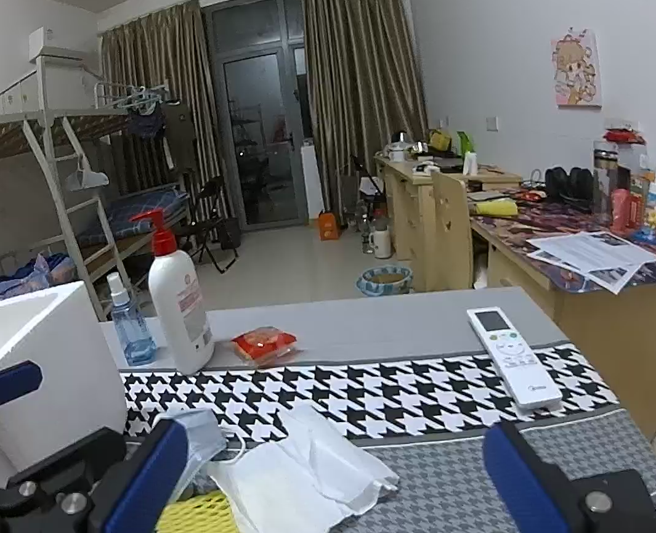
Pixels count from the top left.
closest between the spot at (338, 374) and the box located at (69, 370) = the box located at (69, 370)
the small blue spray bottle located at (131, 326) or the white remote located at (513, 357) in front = the white remote
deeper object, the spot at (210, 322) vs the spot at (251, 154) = the spot at (251, 154)
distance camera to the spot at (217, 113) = 144.2 in
